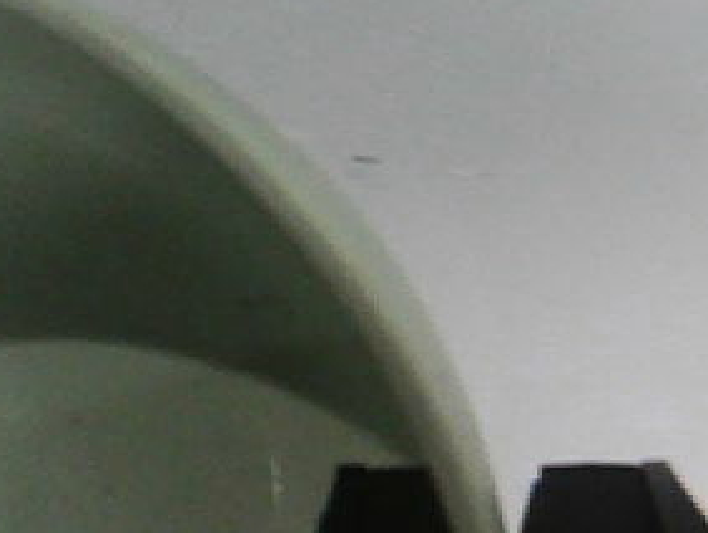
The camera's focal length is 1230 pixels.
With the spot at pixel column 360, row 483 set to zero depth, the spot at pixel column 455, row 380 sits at 4.7 inches.
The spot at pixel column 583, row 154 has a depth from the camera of 8.9 inches.
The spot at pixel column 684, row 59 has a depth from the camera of 8.8 inches.
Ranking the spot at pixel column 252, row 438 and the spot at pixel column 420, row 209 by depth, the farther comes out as the spot at pixel column 420, row 209.
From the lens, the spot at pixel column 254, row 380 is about 6.2 inches away.
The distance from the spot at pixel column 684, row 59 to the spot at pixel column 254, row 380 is 4.4 inches.
